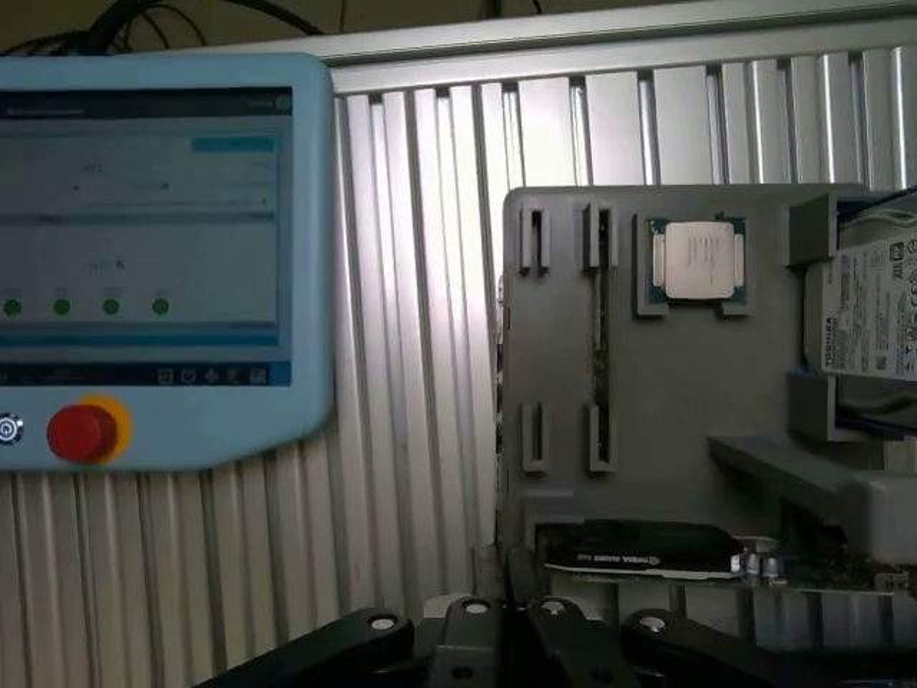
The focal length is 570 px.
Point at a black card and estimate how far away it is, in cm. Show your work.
Position in the image: (645, 545)
Opposite edges: (536, 544), (744, 554)
Size in the image = √((744 − 536)² + (554 − 544)²) = 208 px
Physical size ≈ 9.5 cm
Distance = focal length × physical size / size in the image = 570 × 9.5 / 208 = 26.0 cm
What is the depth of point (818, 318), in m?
0.30
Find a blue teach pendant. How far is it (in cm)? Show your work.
Position in the image: (145, 258)
Opposite edges: (166, 58), (166, 469)
Size in the image = 469 − 58 = 411 px
Physical size ≈ 22.5 cm
Distance = focal length × physical size / size in the image = 570 × 22.5 / 411 = 31.2 cm
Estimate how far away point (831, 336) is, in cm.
28.6
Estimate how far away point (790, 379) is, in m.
0.32
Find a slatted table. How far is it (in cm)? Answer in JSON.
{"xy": [417, 359], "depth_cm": 33.8}
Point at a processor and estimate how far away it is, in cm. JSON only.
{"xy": [698, 261], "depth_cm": 30.8}
